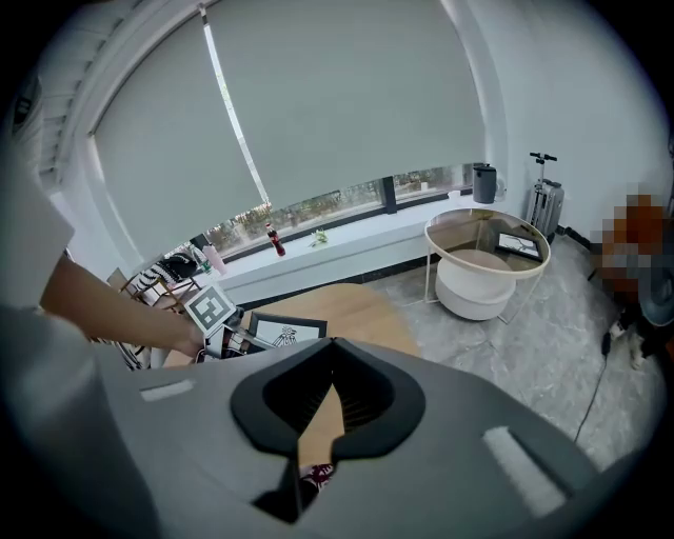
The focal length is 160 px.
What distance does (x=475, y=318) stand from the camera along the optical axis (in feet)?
2.131

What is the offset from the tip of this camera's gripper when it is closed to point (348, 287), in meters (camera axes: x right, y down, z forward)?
(0.045, 0.030, 0.439)

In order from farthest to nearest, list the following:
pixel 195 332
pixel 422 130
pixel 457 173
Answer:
pixel 457 173 > pixel 422 130 > pixel 195 332

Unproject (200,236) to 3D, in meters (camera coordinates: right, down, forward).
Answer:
(-1.253, -0.255, 1.192)

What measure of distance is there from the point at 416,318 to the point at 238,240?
157.6 cm

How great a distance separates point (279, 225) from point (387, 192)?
2.989ft

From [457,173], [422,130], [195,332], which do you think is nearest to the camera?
[195,332]

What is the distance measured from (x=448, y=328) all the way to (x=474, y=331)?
148 millimetres

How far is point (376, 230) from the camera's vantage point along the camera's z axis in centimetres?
101.8

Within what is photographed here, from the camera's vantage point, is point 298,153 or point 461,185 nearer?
point 298,153

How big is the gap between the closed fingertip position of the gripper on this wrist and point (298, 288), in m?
1.138

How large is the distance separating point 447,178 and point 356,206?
36.51 inches

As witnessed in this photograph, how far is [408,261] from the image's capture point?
113.9 cm

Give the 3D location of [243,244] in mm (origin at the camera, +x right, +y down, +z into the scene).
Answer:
(-884, -183, 1382)

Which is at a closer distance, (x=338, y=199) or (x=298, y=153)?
(x=298, y=153)

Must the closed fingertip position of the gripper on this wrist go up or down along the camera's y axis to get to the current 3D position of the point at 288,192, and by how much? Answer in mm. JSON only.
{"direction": "up", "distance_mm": 532}

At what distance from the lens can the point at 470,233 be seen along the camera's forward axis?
900mm

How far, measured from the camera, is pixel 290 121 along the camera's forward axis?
29.37 inches

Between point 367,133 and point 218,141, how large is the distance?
96.3 centimetres

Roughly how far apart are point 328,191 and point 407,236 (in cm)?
60.3

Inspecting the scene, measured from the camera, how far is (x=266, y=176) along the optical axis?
0.915 meters

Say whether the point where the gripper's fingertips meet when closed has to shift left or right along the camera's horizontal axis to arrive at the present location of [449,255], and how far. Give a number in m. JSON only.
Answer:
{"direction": "right", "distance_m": 0.430}

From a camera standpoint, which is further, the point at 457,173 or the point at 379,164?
the point at 457,173

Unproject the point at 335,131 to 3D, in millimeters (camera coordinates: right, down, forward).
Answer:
(-9, -806, 800)

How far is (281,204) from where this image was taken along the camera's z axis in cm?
102.7

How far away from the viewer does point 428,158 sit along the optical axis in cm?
90.0

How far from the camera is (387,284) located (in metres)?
1.133
